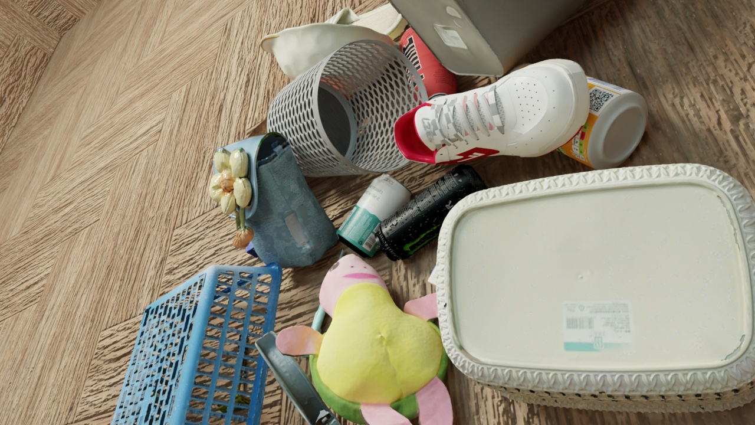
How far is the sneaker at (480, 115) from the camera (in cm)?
55.6
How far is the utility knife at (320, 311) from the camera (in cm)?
69.0
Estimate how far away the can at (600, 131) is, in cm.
56.1
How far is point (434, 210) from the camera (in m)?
0.598
